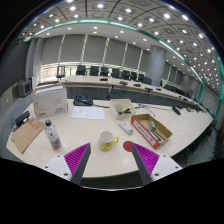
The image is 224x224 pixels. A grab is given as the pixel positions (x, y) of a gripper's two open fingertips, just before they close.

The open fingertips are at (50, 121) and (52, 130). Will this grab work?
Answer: Yes

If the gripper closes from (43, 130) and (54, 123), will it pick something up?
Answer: Yes

